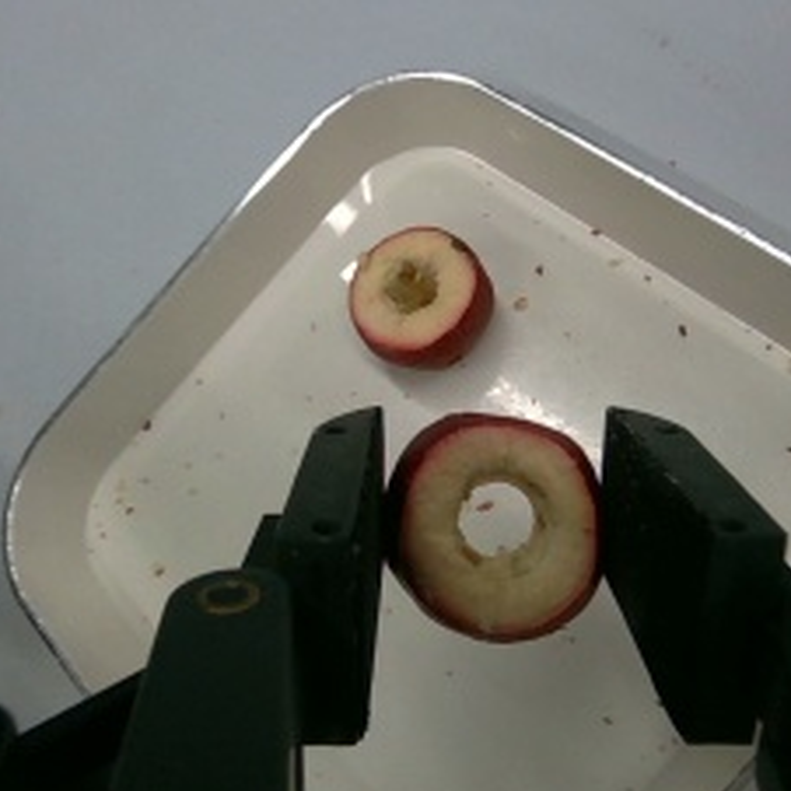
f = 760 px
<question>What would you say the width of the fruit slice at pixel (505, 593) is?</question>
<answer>About 2 cm.</answer>
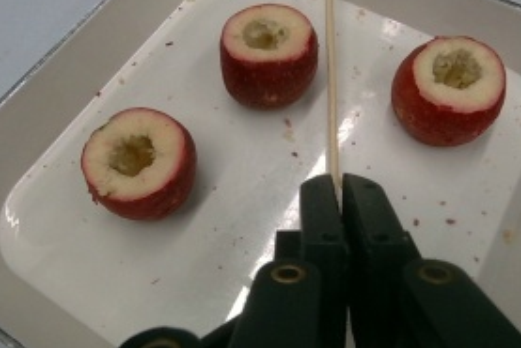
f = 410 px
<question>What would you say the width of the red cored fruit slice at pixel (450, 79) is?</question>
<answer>About 3 cm.</answer>
